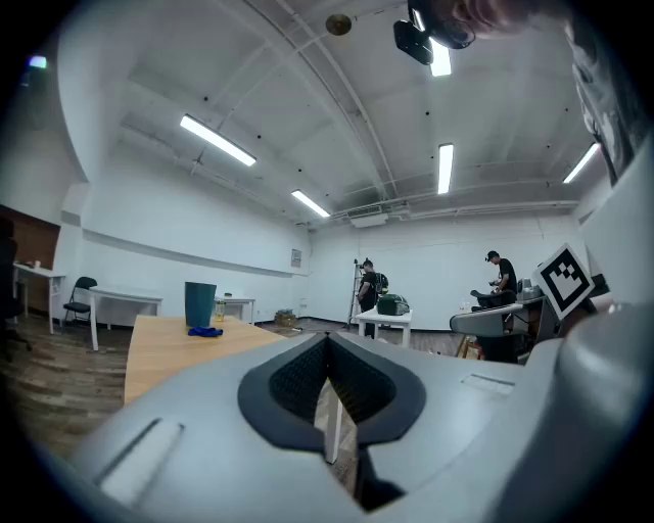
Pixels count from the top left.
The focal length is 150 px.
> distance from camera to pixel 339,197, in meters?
about 4.00 metres
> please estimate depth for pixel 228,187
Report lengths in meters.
about 2.91 metres
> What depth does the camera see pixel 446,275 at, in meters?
about 3.06 metres
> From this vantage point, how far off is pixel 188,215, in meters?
about 2.28 metres
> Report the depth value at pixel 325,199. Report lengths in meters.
about 4.00 metres
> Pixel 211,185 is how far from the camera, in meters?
about 2.63 metres
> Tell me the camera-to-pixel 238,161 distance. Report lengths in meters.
about 2.46 metres
